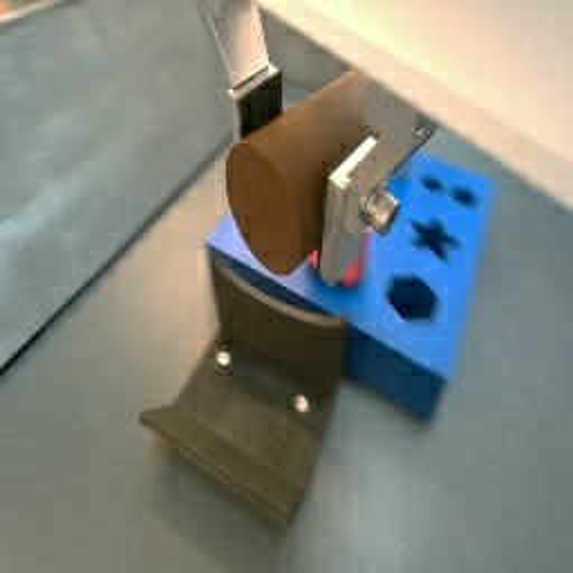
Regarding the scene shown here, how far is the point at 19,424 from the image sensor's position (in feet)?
0.94

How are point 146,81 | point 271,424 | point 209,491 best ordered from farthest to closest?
point 146,81 → point 271,424 → point 209,491

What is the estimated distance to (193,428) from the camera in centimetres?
26.7

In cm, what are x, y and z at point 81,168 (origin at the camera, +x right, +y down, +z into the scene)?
(-22.1, -9.8, 38.6)

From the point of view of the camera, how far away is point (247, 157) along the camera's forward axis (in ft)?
0.39

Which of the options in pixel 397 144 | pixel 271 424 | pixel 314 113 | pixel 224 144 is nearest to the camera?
pixel 397 144

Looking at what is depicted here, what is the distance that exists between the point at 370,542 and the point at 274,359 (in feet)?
0.43

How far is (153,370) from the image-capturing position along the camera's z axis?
1.034 ft

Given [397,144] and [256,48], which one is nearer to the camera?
[397,144]

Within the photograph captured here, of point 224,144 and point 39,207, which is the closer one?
point 39,207

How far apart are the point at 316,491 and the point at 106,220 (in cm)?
31.1

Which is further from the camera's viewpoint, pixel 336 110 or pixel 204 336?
pixel 204 336

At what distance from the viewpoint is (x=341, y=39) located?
79 mm

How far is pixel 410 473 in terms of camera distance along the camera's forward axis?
0.27 meters

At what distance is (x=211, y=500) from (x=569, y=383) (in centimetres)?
31.5

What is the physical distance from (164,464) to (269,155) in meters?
0.23

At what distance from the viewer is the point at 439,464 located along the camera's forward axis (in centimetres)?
26.9

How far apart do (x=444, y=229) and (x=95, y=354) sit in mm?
347

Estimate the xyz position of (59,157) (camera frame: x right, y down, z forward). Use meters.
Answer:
(-0.239, -0.105, 0.375)

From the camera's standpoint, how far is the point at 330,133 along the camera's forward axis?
12.3 centimetres

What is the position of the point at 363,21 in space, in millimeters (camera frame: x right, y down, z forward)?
(18, -43, 74)

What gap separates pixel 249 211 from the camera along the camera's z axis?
13.0cm

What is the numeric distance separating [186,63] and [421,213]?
0.37m
